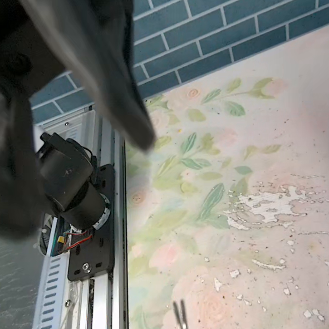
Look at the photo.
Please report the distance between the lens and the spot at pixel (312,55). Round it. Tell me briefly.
Somewhere near 0.56 metres.

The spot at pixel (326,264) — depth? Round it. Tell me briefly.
About 0.33 metres.

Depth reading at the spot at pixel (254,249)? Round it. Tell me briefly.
It's 0.37 metres away.

